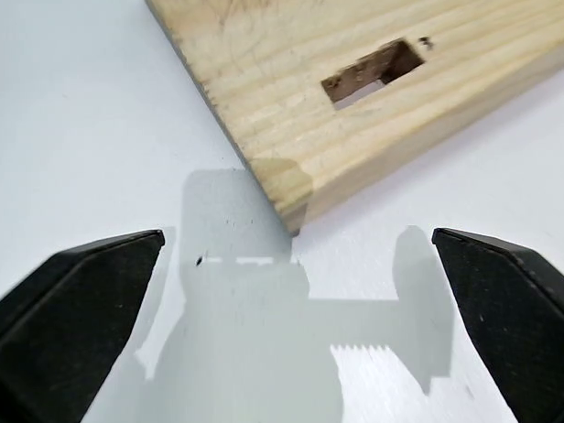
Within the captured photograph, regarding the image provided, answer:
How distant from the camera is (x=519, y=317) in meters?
0.060

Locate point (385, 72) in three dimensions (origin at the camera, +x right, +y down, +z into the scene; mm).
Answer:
(45, -61, 123)

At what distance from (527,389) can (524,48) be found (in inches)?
4.68

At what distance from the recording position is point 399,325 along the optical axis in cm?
10.2

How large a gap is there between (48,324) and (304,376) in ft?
0.259

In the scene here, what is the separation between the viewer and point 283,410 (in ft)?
0.315

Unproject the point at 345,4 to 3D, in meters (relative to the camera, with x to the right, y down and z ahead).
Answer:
(0.025, -0.082, 0.113)

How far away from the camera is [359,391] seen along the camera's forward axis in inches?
3.79

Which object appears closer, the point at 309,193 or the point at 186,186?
the point at 309,193

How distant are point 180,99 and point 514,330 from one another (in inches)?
6.03

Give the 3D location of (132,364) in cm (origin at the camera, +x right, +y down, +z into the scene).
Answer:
(-5.6, 5.7, 10.4)

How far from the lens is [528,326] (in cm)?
5.7

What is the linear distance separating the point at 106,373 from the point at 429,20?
16.1cm

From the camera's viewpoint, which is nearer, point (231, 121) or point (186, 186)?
point (231, 121)

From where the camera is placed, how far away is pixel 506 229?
0.365ft

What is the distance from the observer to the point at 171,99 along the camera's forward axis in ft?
0.459

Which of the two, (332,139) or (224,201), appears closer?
(332,139)

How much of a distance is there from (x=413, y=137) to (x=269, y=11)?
0.075 meters

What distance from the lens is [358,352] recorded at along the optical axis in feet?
0.329

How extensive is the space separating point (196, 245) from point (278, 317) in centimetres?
4.5

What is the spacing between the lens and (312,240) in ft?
0.377
